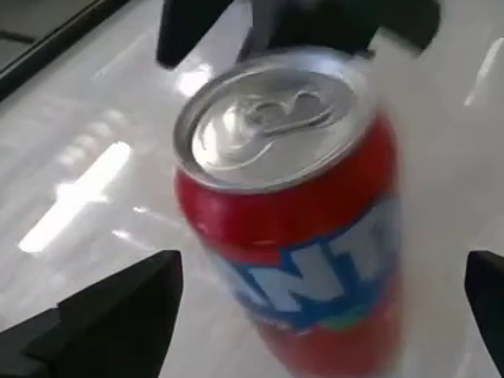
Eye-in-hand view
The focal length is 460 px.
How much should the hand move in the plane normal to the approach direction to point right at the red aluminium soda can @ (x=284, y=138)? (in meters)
left 0.012, up 0.031
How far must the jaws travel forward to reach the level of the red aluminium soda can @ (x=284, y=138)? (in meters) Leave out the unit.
0.011
